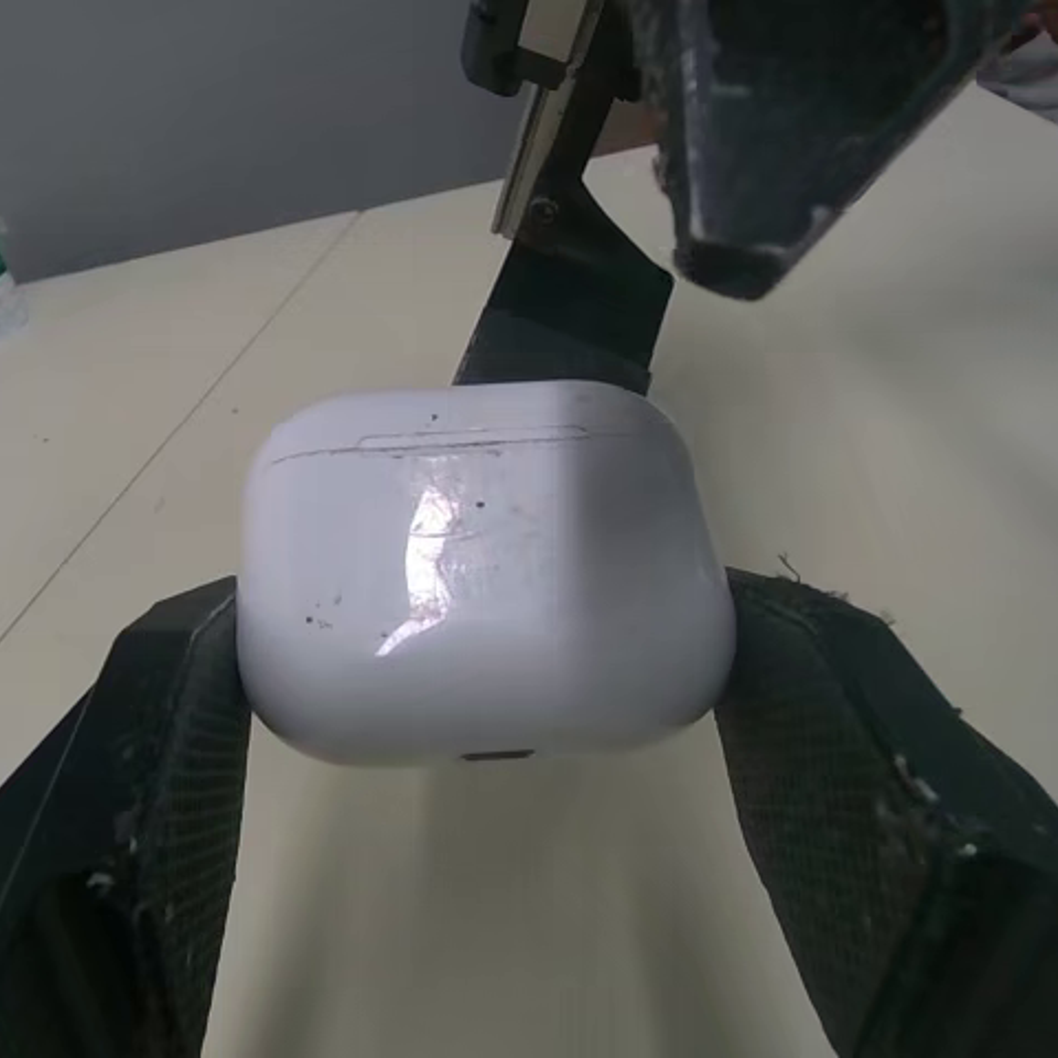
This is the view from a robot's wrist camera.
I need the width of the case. Around 4.9 centimetres.
